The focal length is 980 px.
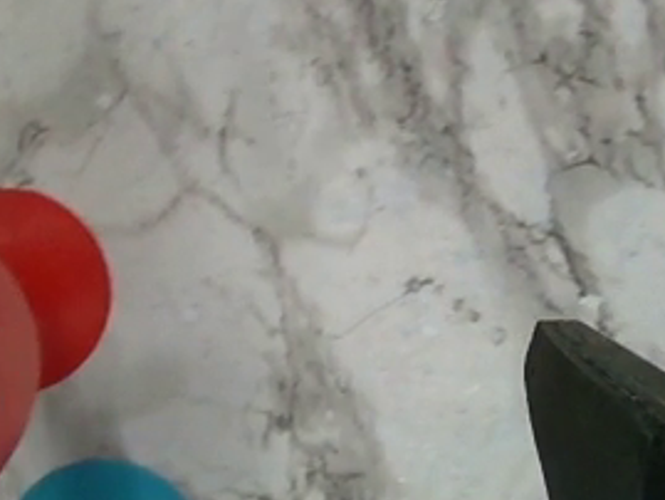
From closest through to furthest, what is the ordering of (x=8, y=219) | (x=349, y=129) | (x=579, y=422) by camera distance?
(x=579, y=422) < (x=8, y=219) < (x=349, y=129)

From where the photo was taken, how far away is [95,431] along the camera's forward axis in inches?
14.07

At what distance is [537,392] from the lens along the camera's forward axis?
0.146 metres

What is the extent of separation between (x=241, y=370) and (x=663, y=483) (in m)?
0.270

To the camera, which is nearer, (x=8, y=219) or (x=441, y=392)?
(x=8, y=219)

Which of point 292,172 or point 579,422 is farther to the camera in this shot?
point 292,172

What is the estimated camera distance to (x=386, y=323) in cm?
36.3

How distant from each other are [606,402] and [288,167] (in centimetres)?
24.7

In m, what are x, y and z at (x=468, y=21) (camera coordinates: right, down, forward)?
(0.049, -0.083, 0.352)

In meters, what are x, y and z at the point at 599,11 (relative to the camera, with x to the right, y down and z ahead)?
(0.098, -0.087, 0.356)

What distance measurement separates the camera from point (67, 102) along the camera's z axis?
0.343m

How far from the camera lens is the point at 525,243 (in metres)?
0.364

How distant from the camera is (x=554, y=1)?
13.95 inches

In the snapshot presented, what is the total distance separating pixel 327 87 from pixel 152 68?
0.208 feet

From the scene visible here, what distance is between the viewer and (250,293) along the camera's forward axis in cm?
35.7

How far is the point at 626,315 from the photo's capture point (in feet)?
1.215

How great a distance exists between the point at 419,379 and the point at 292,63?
12.5 centimetres

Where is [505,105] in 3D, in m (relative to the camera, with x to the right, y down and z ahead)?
(0.063, -0.053, 0.357)

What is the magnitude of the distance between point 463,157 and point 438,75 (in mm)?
31

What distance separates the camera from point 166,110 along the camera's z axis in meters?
0.346

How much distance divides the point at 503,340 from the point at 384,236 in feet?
0.196

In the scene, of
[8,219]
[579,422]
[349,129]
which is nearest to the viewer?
[579,422]

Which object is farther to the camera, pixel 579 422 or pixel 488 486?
pixel 488 486
